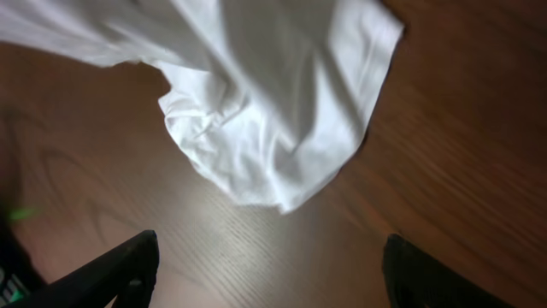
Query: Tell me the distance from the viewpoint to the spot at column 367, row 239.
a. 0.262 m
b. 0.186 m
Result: a.
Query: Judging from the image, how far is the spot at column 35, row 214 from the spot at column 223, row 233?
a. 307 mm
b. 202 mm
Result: a.
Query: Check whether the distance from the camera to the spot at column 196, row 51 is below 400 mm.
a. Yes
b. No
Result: a.
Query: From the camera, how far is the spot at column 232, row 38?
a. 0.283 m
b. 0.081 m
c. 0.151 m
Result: a.
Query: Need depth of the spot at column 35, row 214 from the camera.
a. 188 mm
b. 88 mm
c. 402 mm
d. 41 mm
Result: c.
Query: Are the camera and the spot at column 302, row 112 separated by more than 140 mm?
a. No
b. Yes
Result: b.
